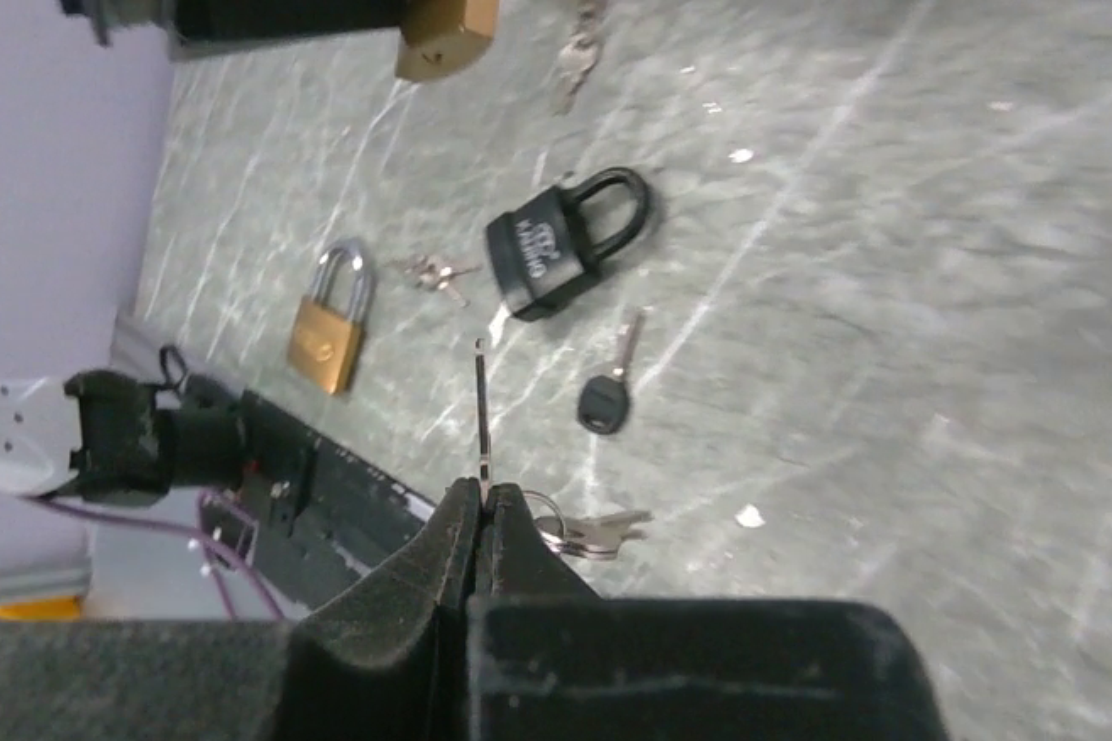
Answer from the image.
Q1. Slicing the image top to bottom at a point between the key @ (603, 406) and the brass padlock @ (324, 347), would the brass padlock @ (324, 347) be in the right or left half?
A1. left

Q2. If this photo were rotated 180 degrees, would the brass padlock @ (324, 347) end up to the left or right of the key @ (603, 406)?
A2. right

